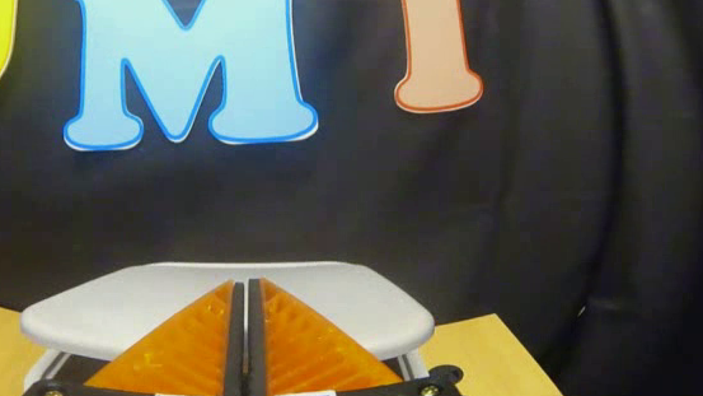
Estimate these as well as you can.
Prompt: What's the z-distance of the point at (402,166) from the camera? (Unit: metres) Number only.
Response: 0.585

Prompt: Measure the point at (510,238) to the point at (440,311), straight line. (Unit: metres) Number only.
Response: 0.183

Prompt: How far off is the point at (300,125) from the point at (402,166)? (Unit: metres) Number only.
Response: 0.166

